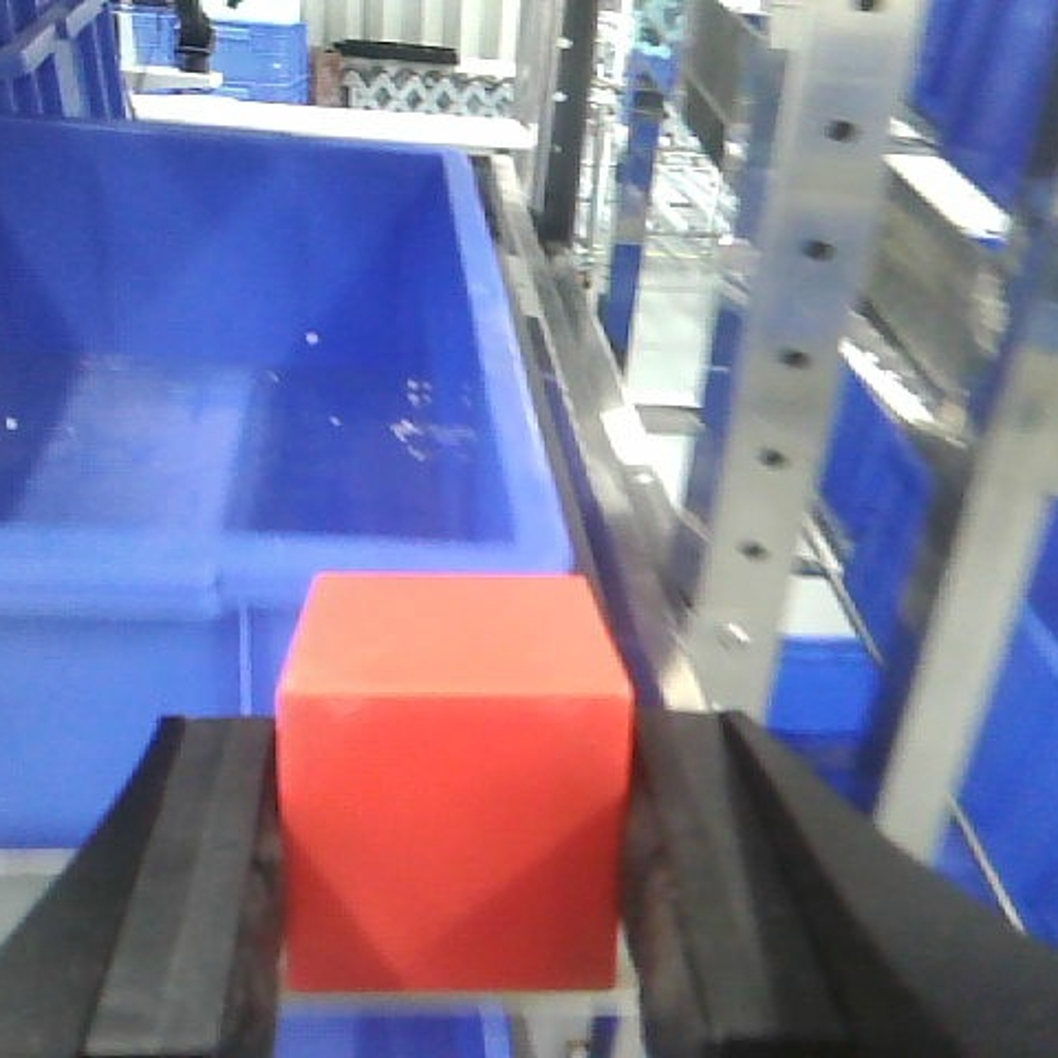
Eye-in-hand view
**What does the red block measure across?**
around 32mm

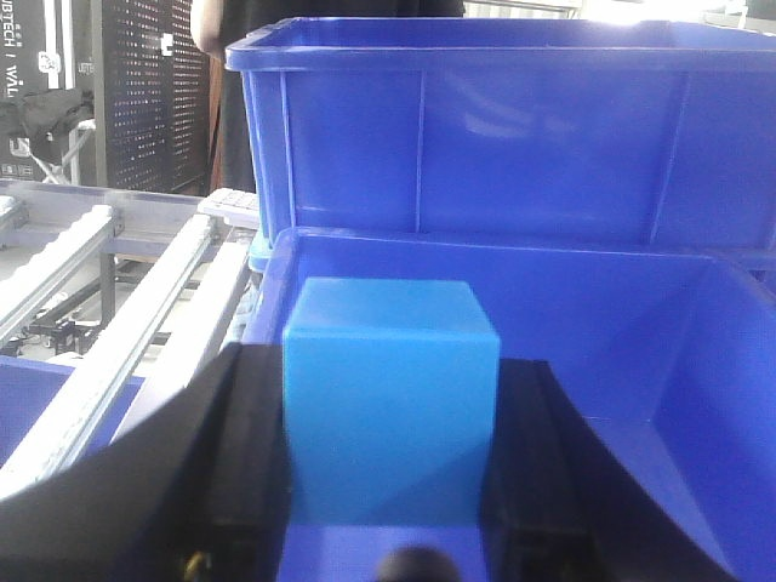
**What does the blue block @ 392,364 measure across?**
around 33mm

